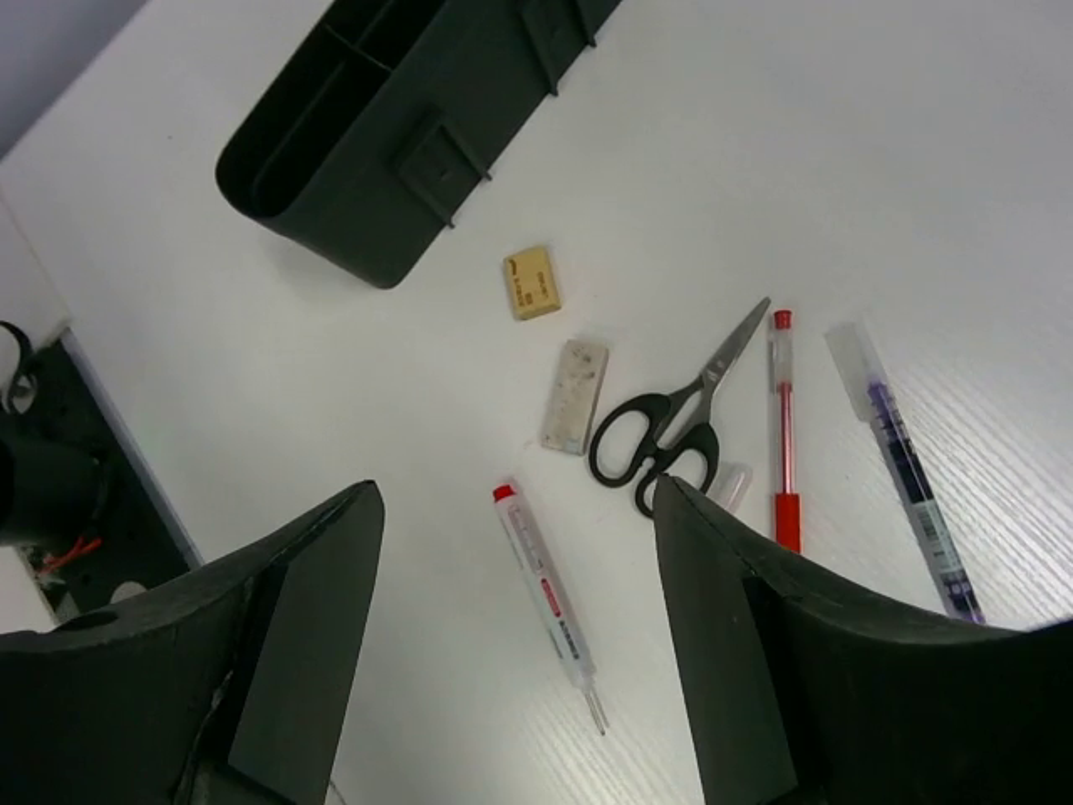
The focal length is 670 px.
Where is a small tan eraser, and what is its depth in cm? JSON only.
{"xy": [530, 277], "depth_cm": 33.5}
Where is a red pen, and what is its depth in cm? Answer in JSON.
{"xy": [788, 503], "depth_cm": 28.7}
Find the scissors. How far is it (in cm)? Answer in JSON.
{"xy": [698, 436], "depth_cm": 30.6}
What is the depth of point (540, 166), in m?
0.35
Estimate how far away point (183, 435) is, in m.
0.39
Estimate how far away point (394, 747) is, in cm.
32.5
